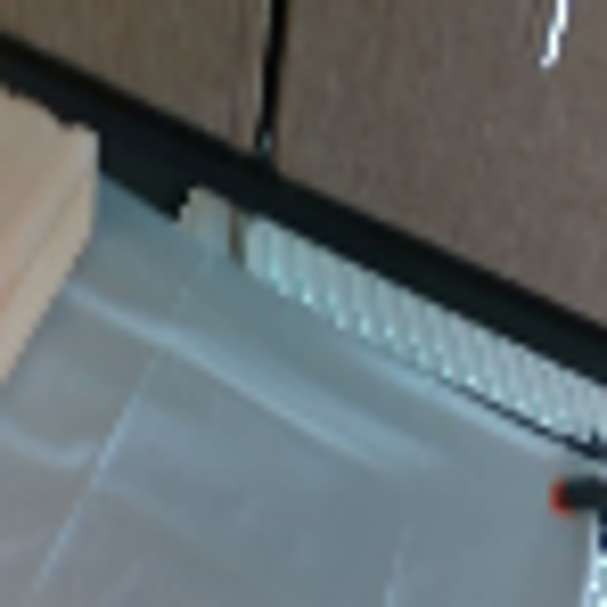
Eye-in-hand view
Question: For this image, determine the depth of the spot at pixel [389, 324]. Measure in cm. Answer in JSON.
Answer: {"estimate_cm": 98.3}

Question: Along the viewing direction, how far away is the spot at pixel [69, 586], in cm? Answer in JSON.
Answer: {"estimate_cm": 74.2}

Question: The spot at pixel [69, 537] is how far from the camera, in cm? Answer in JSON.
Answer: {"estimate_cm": 76.5}

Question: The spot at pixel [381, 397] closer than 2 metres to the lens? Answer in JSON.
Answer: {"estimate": true}

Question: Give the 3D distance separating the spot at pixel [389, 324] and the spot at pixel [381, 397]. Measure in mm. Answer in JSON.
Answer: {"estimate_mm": 80}

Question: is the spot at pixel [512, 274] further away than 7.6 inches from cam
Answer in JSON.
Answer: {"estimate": true}

